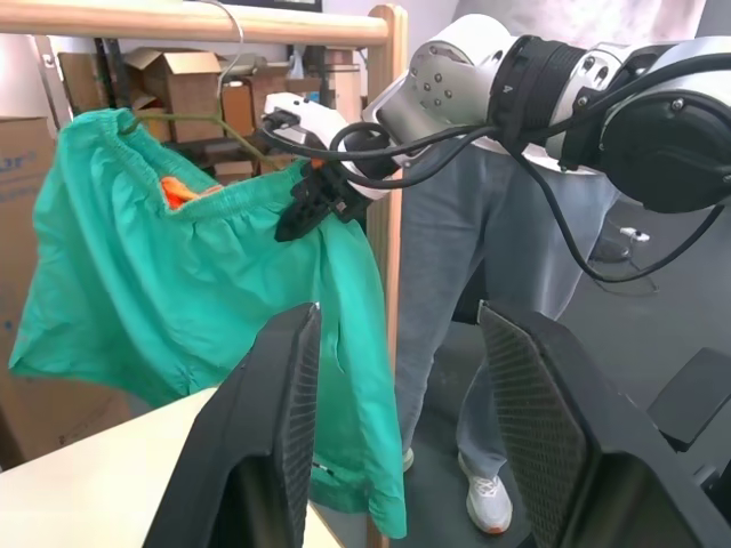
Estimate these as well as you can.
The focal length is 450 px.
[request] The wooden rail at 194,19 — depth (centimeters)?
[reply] 36.2 centimeters
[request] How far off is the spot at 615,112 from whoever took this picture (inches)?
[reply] 9.0 inches
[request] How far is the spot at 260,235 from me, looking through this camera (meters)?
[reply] 0.436 meters
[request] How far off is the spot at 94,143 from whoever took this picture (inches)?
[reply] 17.1 inches
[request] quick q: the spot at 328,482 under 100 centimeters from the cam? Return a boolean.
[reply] True
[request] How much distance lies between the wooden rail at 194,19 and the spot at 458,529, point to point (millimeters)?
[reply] 1134 millimeters
